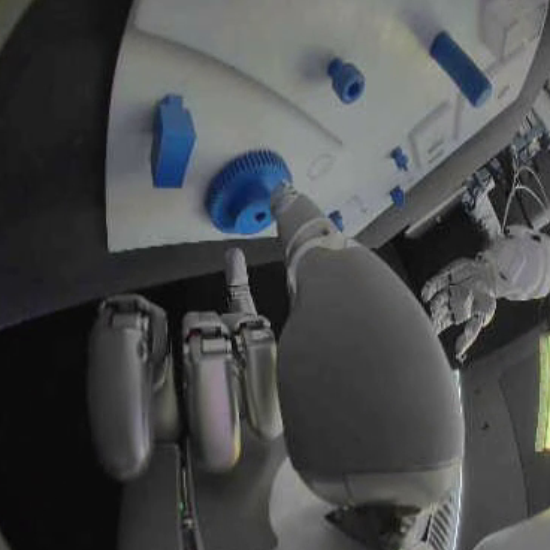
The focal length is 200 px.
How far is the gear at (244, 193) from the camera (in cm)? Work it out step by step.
True size: about 5.1 cm
Opposite edges: (228, 232), (263, 150)
Size in pixels = sqrt((263 - 228)^2 + (232 - 150)^2) = 89 px
Distance = focal length * true size / size in pixels = 200 * 5.1 / 89 = 11.5 cm
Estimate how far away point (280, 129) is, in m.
0.103
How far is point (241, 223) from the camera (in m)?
0.126
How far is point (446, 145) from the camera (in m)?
0.201
